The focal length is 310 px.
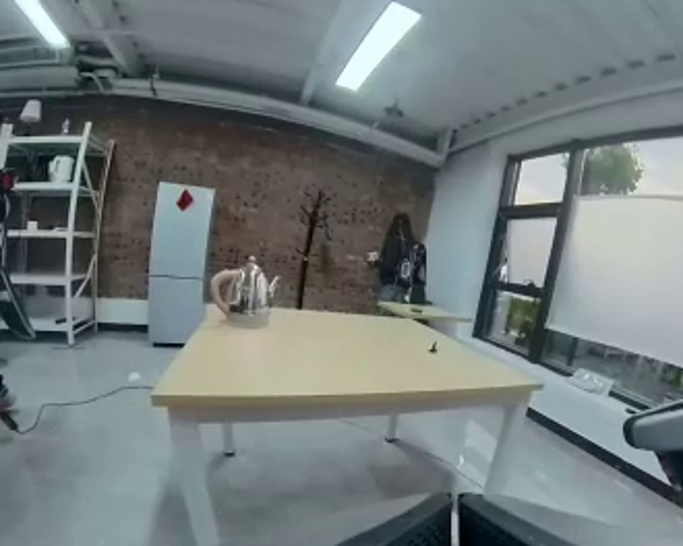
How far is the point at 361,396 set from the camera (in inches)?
24.40

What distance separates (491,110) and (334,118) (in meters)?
1.665

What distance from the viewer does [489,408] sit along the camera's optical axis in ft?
7.238

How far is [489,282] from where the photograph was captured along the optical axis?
330.0 cm

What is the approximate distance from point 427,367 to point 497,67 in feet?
8.876

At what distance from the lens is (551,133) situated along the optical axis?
8.143ft

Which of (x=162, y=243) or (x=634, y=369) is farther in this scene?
(x=162, y=243)

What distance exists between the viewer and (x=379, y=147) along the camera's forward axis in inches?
157.90

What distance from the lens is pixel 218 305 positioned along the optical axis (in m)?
1.094

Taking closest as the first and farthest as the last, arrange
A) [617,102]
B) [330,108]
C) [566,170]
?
[617,102] → [566,170] → [330,108]

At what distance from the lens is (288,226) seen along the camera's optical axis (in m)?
3.780

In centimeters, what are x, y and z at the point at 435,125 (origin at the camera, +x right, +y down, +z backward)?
(106.2, -189.6, -378.5)

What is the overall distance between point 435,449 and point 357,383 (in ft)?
4.212

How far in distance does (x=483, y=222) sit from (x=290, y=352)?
3129 millimetres

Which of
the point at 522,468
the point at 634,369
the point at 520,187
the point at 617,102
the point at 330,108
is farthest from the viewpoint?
the point at 330,108

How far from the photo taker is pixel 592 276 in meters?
2.033

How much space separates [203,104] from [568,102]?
3.462 meters

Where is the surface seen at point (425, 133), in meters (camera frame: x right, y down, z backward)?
(1.011, -1.903, -4.086)

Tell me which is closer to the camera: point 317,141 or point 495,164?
point 495,164

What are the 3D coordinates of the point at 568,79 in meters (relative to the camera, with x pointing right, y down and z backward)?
(1.682, -1.743, -2.051)

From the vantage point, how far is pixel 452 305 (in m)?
3.579

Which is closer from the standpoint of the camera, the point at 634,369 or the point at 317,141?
the point at 634,369

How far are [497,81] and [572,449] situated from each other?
3.189m
